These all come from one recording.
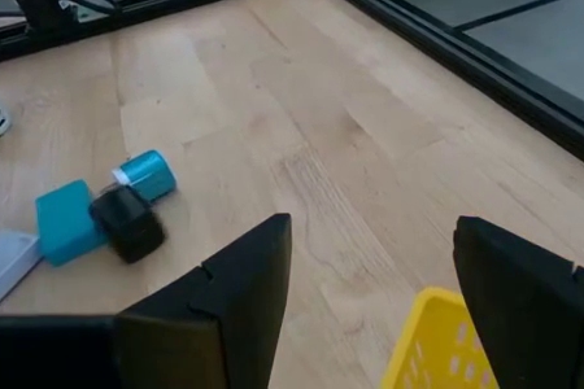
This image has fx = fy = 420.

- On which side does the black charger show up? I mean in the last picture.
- left
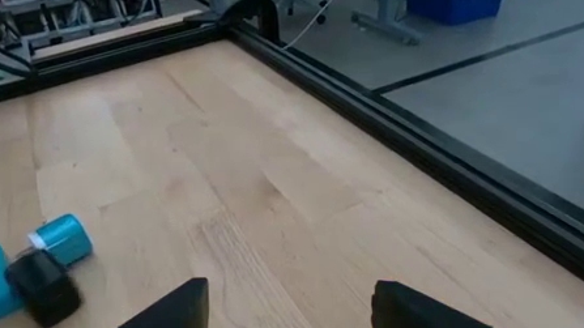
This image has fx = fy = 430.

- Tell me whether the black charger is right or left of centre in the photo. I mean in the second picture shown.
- left
